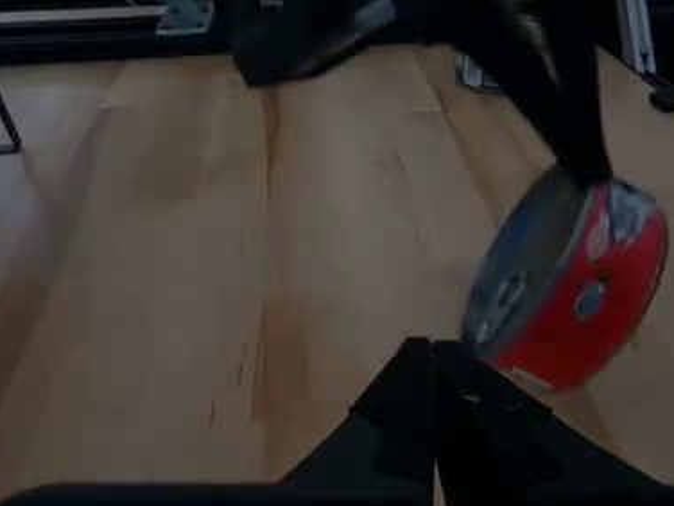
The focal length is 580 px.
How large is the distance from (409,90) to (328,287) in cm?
25.3

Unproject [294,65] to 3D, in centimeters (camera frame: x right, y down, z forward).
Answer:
(-1.4, -6.4, 20.3)

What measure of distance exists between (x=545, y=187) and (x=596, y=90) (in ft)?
0.154

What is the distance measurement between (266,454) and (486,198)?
0.692ft

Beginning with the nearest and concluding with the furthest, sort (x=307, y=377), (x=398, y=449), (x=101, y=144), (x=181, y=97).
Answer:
(x=398, y=449), (x=307, y=377), (x=101, y=144), (x=181, y=97)

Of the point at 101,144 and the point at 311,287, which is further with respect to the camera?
the point at 101,144

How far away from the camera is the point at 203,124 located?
454 mm

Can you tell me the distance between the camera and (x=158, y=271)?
31.5cm

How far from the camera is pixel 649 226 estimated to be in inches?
7.03

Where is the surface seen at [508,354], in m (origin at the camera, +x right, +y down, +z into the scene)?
(0.057, 0.034, 0.188)

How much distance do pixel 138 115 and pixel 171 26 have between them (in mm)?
157

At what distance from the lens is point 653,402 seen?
8.98 inches

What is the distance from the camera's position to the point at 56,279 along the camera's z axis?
1.036 ft

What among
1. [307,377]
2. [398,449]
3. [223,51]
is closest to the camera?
[398,449]

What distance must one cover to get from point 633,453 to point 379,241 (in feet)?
0.552

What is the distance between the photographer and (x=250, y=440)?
0.228m

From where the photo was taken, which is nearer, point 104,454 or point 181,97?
point 104,454

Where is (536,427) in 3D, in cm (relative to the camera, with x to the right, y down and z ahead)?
(2.4, 2.1, 6.8)

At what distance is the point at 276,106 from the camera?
47.5cm

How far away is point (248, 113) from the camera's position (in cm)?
46.5

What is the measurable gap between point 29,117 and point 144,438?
34.4 cm

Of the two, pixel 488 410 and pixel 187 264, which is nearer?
pixel 488 410

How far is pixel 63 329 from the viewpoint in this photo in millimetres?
285
